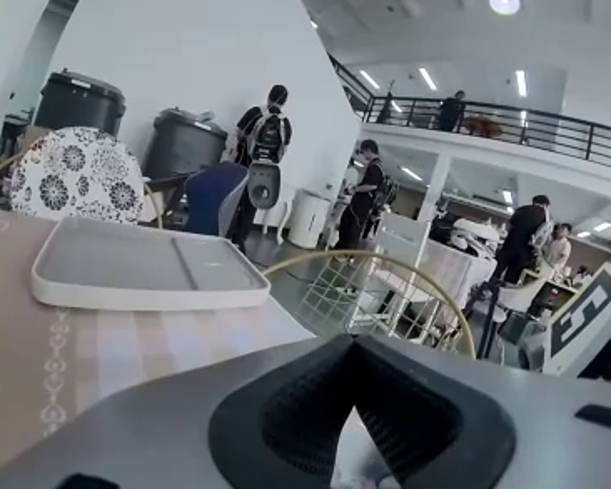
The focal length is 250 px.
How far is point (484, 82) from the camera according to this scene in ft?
16.20

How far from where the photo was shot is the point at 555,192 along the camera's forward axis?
385.3 cm

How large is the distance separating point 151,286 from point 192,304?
0.06 metres

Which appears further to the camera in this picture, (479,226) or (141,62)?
(141,62)

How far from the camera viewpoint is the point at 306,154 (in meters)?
3.21

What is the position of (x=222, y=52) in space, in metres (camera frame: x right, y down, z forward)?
(-0.889, -1.863, 2.083)

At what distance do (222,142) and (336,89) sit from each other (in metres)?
2.11

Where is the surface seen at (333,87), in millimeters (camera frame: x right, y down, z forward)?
(331, -2181, 3104)

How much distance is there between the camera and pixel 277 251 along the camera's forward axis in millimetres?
2893

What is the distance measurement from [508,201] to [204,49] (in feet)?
24.12

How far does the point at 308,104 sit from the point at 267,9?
1.24 m

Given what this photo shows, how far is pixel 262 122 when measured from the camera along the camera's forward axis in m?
2.07

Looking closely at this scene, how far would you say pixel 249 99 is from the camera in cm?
247.0

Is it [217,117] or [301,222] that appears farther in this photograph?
[301,222]

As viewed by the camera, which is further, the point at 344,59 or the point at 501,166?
the point at 344,59

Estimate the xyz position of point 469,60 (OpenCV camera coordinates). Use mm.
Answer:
(3540, -4060, 3975)

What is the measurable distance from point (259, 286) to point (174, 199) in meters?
1.31

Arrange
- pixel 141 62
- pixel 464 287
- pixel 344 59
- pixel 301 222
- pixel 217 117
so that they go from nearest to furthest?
1. pixel 464 287
2. pixel 141 62
3. pixel 217 117
4. pixel 301 222
5. pixel 344 59

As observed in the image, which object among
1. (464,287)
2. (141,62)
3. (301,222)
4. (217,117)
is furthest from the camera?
(301,222)

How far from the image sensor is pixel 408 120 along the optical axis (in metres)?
5.25

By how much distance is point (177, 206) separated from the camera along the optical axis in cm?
148.8

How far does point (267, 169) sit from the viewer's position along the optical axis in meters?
2.25

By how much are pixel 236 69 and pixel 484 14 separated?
5.82 meters
